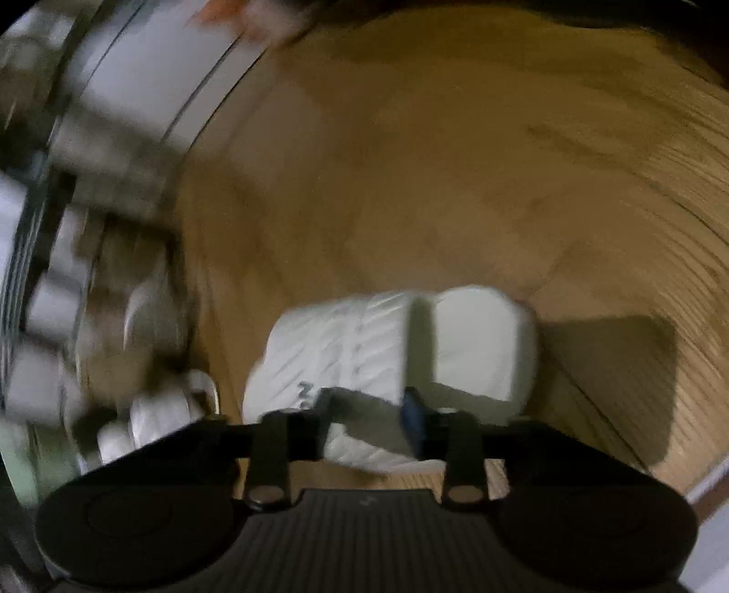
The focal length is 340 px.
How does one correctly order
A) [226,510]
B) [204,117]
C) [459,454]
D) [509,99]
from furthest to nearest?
1. [204,117]
2. [509,99]
3. [459,454]
4. [226,510]

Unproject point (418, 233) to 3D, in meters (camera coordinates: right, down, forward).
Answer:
(0.031, -0.048, 0.201)

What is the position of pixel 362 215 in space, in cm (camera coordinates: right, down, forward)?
(-0.3, -7.0, 23.9)

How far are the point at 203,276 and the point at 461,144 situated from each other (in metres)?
0.380

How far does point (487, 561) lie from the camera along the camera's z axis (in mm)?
37

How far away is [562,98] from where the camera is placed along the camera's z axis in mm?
153

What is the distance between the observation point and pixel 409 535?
1.80 inches

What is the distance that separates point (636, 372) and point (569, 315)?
0.137 ft

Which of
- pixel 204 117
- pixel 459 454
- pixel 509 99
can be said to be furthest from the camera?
pixel 204 117

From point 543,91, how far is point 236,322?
0.329 m

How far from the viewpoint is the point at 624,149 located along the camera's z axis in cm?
12.2

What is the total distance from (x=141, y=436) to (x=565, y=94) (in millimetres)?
495

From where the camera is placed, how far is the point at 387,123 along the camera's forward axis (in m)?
0.255

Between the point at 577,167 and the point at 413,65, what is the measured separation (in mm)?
211

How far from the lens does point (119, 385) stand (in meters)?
0.323

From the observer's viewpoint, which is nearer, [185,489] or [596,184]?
[185,489]

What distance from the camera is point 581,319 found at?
0.131m

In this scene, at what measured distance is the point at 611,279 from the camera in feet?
0.402

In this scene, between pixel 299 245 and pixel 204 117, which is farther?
pixel 204 117

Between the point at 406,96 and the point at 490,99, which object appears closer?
the point at 490,99

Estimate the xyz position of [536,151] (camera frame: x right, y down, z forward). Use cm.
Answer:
(9.6, -9.1, 16.0)

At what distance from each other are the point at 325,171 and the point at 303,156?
0.216 ft

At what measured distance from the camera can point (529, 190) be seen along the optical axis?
159mm
